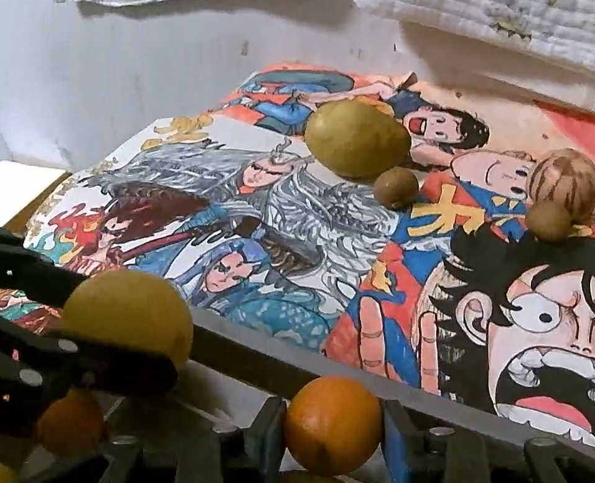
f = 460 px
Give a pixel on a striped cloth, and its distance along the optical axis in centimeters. Striped cloth not visible.
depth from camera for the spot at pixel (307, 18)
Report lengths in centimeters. 47.0
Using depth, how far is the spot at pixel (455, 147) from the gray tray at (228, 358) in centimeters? 26.0
